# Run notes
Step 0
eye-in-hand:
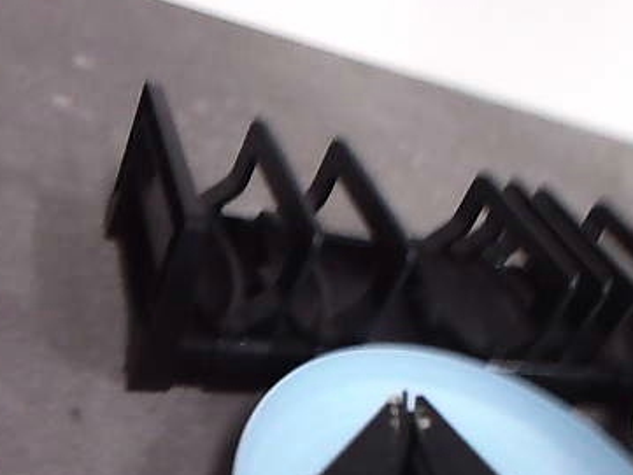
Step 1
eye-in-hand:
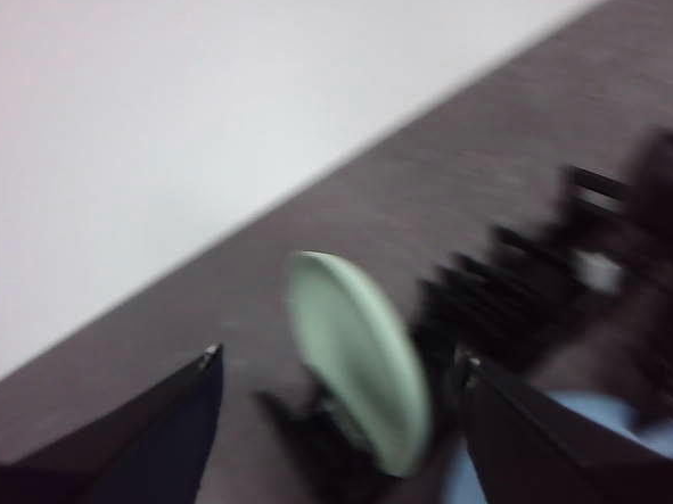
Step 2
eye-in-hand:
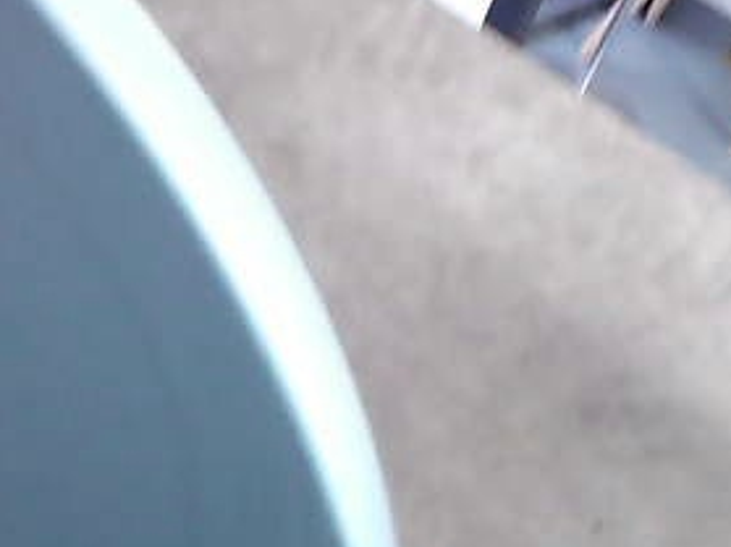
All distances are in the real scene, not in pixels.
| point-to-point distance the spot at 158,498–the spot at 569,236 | 57.7 cm |
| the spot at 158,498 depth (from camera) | 14.0 cm |
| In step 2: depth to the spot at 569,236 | 69.7 cm |
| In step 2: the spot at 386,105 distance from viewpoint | 73.5 cm |
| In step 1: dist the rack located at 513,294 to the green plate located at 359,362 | 15.0 cm |
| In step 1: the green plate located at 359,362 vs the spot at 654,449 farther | the green plate located at 359,362 |
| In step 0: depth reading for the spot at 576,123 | 94.7 cm |
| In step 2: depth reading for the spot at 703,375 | 63.6 cm |
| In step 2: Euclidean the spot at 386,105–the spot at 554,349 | 20.9 cm |
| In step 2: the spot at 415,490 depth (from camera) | 49.1 cm |
